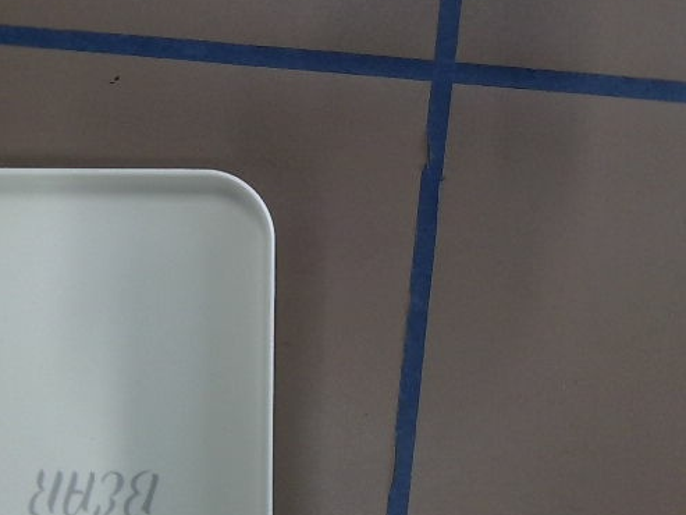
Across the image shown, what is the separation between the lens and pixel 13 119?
0.315 metres

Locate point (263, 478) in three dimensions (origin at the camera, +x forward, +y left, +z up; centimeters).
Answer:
(32.0, 3.9, -10.9)

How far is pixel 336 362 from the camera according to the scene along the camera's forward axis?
31.8 cm

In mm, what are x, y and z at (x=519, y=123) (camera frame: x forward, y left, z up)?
(310, -85, 65)

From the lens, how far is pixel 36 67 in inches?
12.34

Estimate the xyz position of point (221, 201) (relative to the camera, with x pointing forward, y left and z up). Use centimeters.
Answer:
(31.2, 5.9, 2.8)

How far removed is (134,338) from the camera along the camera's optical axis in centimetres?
31.9

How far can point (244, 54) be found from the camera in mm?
310

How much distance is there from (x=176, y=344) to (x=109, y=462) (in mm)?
69

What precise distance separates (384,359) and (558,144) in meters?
0.134

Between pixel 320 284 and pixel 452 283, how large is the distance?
64mm

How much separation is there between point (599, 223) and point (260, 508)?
0.711ft

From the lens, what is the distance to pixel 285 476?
0.321 m

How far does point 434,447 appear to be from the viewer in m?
0.320

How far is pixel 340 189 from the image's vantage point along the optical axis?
1.026ft

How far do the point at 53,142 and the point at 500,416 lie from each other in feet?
0.847

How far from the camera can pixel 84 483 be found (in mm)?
324

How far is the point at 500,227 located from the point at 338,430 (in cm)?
12.7
